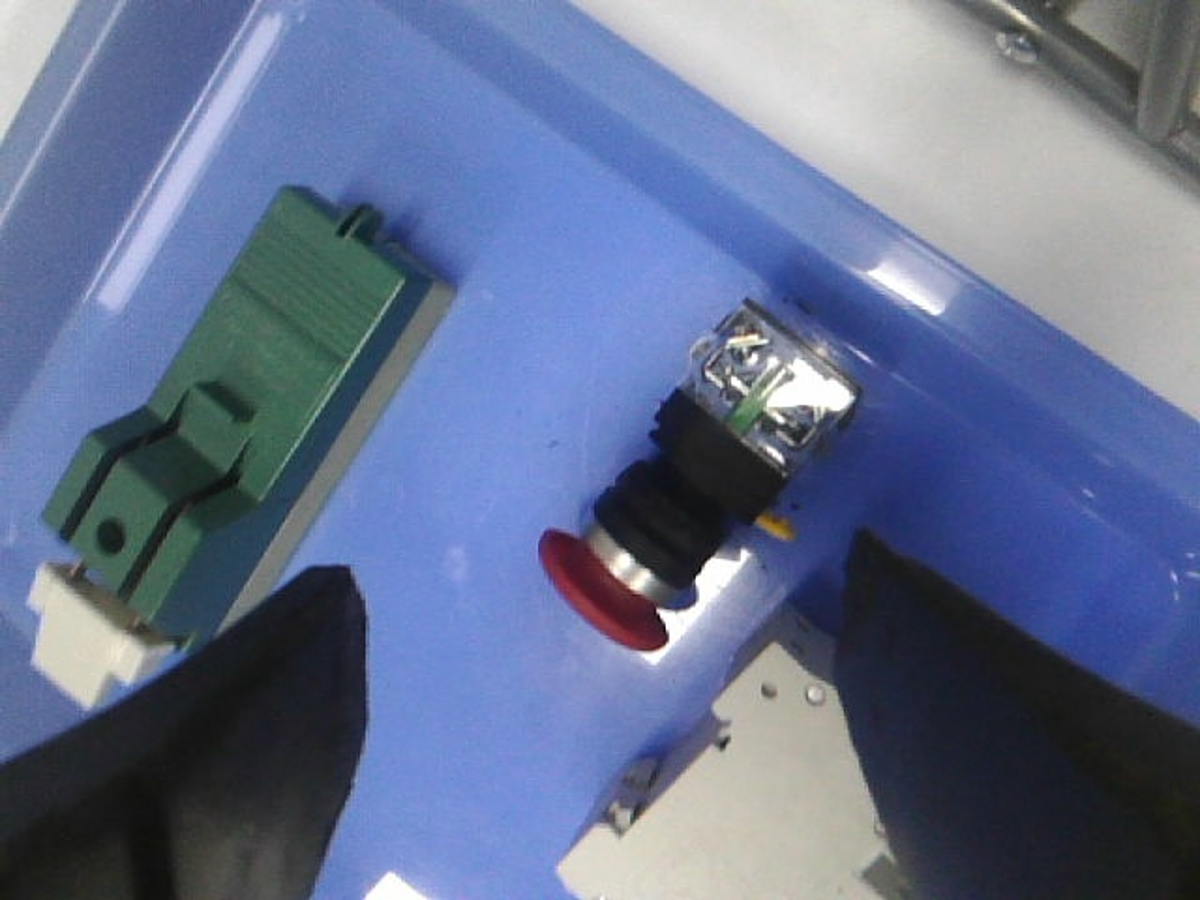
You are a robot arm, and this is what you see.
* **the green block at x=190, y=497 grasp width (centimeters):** 5.1
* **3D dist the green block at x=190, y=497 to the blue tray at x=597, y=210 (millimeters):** 124
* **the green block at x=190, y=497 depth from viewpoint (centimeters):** 22.6
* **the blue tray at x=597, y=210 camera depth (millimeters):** 241
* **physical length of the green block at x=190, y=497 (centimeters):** 10.7
